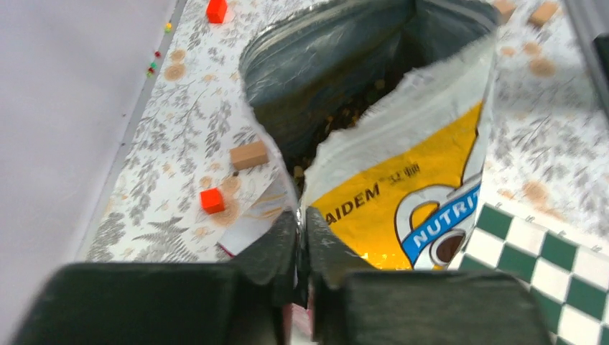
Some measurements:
The distance between the camera and the spot at pixel 71,171 comes out to 41.7 cm.
Weighing the spot at pixel 558,21 against the spot at pixel 217,175 for camera distance, the nearer is the spot at pixel 217,175.
Between the spot at pixel 275,19 and the spot at pixel 238,203, the greater distance from the camera belongs to the spot at pixel 275,19.
